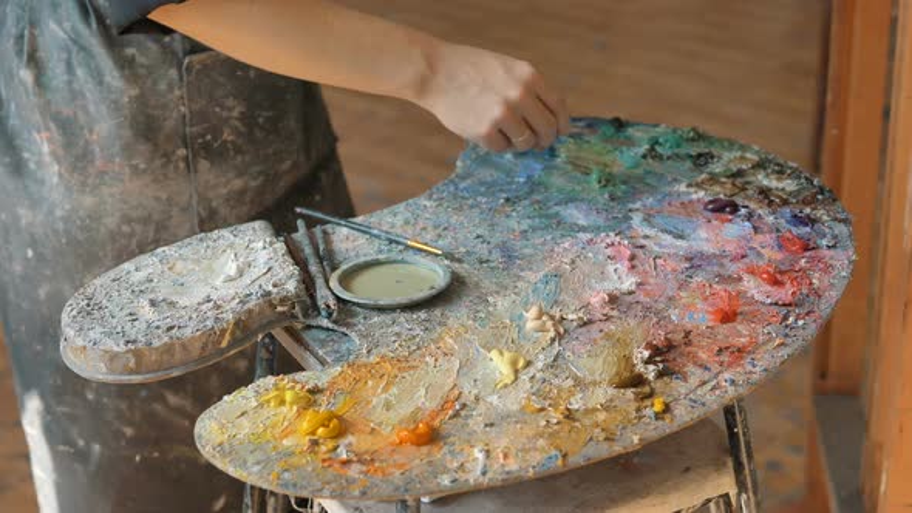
How long is the small round paint cup at 388,280 physically?
1. 3 cm 2. 11 cm 3. 2 cm 4. 6 cm
=> 2.
I'm wondering whether the paintbrush at 371,231 is less wide than 2 cm.
1. Yes 2. No
=> 1.
